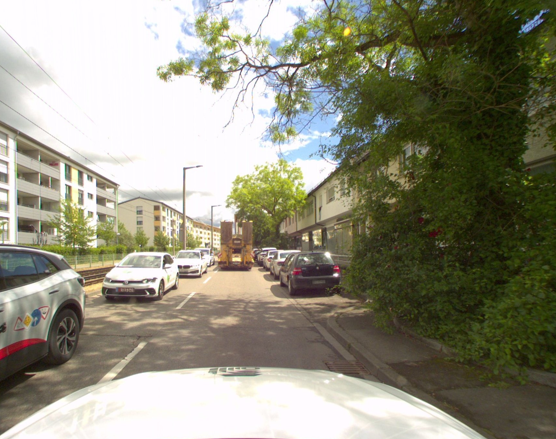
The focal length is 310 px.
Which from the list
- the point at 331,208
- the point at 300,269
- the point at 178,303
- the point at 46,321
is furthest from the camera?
the point at 331,208

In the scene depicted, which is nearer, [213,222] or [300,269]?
[300,269]

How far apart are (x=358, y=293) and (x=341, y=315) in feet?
2.38

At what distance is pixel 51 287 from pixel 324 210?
25709 mm

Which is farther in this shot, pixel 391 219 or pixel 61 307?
pixel 391 219

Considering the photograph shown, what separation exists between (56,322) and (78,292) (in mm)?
613

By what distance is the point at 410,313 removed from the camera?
6.04 metres

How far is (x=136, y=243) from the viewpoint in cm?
5554

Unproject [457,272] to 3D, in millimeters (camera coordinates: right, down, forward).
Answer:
(2680, 827, 5217)

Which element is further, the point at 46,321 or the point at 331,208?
the point at 331,208

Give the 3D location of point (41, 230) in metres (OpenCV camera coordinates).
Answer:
(-29.68, 1.26, 35.49)

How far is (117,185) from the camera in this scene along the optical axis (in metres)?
54.8

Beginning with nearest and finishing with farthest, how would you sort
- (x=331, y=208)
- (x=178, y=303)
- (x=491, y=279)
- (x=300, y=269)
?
(x=491, y=279) → (x=178, y=303) → (x=300, y=269) → (x=331, y=208)

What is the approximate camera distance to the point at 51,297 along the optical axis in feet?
11.4

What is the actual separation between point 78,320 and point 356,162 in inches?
202

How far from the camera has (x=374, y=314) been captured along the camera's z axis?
5205mm

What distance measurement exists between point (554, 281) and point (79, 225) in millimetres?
39521

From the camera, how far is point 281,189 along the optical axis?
107ft

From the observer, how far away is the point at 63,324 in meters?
3.67

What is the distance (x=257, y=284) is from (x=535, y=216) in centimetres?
1037

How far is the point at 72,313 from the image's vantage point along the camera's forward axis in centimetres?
392

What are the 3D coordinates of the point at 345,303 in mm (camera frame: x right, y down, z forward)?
(1812, 2304, 8932)

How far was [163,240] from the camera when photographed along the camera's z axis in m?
71.1
